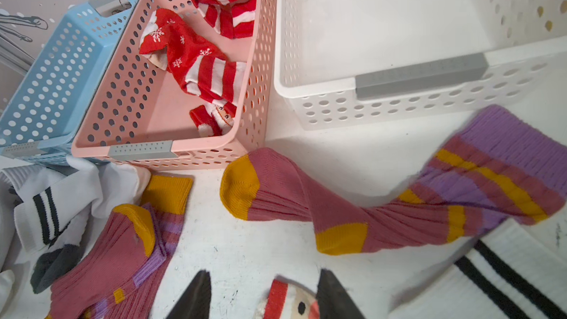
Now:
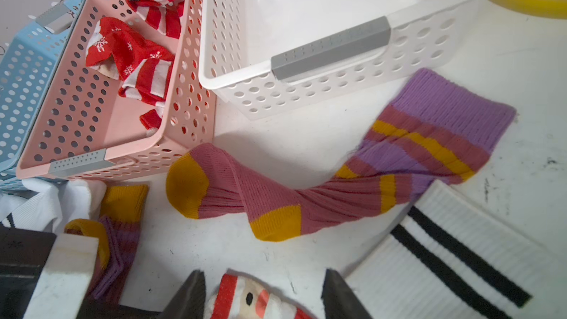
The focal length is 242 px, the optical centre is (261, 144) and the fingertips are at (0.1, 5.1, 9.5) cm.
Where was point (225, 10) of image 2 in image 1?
[291, 20]
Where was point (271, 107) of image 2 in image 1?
[332, 120]
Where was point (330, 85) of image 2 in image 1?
[397, 108]
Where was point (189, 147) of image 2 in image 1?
[248, 149]
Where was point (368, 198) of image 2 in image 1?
[435, 226]
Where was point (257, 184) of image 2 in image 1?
[325, 197]
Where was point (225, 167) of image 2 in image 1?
[287, 174]
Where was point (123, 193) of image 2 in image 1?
[167, 183]
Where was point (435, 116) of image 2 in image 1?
[506, 154]
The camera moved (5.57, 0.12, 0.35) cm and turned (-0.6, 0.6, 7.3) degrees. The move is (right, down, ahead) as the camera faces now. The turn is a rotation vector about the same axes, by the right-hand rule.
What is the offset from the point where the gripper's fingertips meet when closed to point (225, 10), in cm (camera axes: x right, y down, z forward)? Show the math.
Match in image 1: (291, 20)
Lens distortion: small
Without the rotation = (291, 20) rotated by (0.6, -0.6, -7.3) degrees = (272, 14)
Disparity in x = 272 − 225 = 47 px
Pixels from centre = 272 − 261 = 11 px
Depth = (focal length × move right − pixels from centre × move ahead) ÷ disparity = (242 × 5.57 − 11 × 0.35) ÷ 47 = (1347.94 − 3.85) ÷ 47 = 1344.09 ÷ 47 = 28.6 cm
Right of the camera ≈ -4.2 cm
Down from the camera ≈ -14.7 cm
Offset = (right, down, depth) − fingertips = (-4.2, -14.7, 28.6) − (0.1, 5.1, 9.5) = (-4.3, -19.8, 19.1) cm
Between the fingers? no
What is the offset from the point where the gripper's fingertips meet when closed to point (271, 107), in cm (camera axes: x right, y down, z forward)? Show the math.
Match in image 1: (332, 120)
Lens distortion: small
Without the rotation = (332, 120) rotated by (0.6, -0.6, -7.3) degrees = (326, 109)
Disparity in x = 326 − 271 = 55 px
Pixels from centre = 326 − 261 = 65 px
Depth = (focal length × move right − pixels from centre × move ahead) ÷ disparity = (242 × 5.57 − 65 × 0.35) ÷ 55 = (1347.94 − 22.75) ÷ 55 = 1325.19 ÷ 55 = 24.1 cm
Right of the camera ≈ 1.0 cm
Down from the camera ≈ -3.5 cm
Offset = (right, down, depth) − fingertips = (1.0, -3.5, 24.1) − (0.1, 5.1, 9.5) = (0.9, -8.6, 14.6) cm
Between the fingers? no
